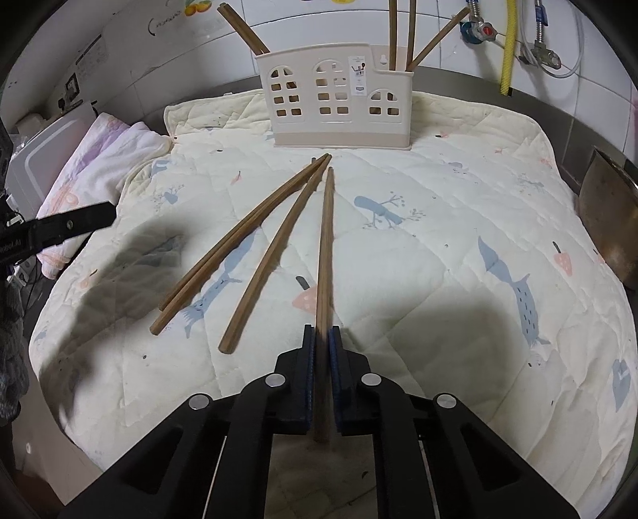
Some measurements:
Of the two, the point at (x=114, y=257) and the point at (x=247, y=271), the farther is the point at (x=114, y=257).
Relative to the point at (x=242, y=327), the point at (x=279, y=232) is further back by 4.6 cm.
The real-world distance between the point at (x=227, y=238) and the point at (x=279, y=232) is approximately 4.4 cm.
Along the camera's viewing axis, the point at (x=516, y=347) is 10.4 cm out.
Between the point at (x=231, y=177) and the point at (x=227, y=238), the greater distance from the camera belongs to the point at (x=231, y=177).
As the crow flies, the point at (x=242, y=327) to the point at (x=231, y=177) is 21.3 cm.
